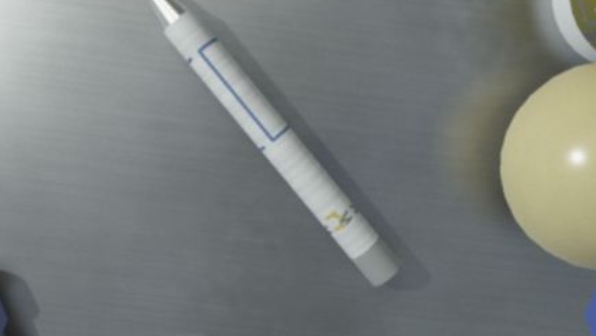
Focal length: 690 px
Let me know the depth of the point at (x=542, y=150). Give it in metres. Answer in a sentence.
It's 0.202m away.

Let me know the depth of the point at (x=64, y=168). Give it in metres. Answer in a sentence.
It's 0.251m away.

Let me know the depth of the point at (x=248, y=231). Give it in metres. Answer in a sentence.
It's 0.254m away.

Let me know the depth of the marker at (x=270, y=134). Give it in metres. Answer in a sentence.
It's 0.238m away.

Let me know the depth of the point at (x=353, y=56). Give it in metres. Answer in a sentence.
It's 0.248m away.

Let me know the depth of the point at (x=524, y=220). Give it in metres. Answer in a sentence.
It's 0.215m away.

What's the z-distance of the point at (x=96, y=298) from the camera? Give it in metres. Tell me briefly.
Depth: 0.256m.

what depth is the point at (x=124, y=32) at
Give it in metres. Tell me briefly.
Looks like 0.246m.

